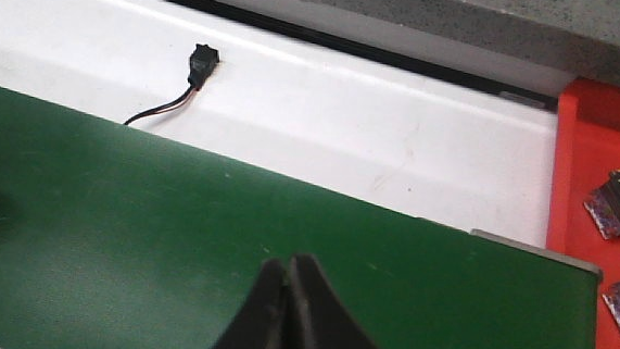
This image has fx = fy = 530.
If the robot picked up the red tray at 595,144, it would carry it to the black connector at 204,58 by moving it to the left in the frame.
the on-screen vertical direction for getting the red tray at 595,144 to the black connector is up
